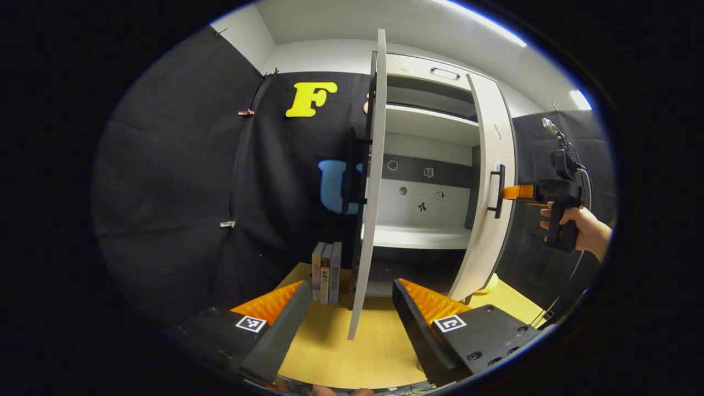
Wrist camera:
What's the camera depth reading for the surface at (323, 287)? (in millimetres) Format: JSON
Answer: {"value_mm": 592}
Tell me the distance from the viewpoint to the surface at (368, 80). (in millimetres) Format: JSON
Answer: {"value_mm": 882}
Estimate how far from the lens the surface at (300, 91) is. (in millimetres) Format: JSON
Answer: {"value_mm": 857}
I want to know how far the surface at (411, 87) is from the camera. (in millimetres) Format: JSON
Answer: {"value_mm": 497}
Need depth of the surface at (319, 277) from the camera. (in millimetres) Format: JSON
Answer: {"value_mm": 595}
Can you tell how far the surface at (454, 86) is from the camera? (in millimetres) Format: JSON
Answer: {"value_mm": 409}
